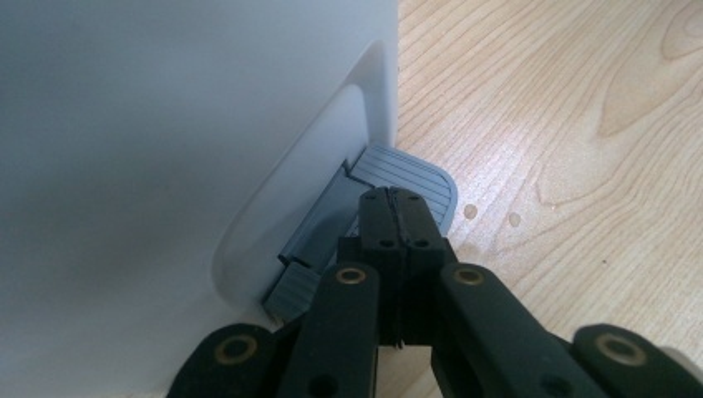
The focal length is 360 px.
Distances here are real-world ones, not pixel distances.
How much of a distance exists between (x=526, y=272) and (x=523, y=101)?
7.6 cm

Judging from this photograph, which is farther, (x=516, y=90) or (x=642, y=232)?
(x=516, y=90)

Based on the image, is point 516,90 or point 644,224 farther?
point 516,90

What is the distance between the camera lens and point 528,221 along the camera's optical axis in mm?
132

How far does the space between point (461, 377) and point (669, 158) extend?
5.24 inches

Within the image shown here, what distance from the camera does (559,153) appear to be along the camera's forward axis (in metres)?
0.143

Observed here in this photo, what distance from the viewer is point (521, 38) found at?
173 millimetres

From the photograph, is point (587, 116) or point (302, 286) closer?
point (302, 286)

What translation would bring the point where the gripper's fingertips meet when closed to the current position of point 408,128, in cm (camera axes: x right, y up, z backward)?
(1.5, 3.8, -4.4)

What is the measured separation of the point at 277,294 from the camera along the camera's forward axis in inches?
3.68

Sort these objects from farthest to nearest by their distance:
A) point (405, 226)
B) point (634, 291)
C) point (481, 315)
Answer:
point (634, 291) → point (405, 226) → point (481, 315)

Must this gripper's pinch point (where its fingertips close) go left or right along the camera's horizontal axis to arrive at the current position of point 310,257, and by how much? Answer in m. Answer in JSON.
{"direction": "left", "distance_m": 0.021}

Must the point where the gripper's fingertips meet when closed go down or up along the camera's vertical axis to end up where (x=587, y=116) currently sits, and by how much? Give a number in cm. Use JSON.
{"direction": "up", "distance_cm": 4.2}

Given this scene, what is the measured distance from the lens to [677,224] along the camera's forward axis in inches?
4.91

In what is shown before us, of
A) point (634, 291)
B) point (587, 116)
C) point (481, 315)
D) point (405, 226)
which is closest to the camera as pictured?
point (481, 315)

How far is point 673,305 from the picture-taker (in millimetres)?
114

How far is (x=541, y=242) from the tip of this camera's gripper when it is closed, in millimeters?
61

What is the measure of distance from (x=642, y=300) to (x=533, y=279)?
0.033m

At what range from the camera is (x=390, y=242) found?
3.09 inches

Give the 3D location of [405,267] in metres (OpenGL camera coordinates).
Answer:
(0.011, -0.015, -0.077)

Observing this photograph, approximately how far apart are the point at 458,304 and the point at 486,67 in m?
0.139

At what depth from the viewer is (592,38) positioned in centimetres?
16.7

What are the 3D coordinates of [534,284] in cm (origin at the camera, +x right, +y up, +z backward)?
(6.3, -2.9, -12.2)

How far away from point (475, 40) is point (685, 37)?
9.0 centimetres

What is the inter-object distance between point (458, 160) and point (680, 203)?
79 millimetres

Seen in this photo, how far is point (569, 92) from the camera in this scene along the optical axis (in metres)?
0.156

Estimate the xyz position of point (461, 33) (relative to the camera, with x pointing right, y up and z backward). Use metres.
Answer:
(0.055, 0.083, -0.180)
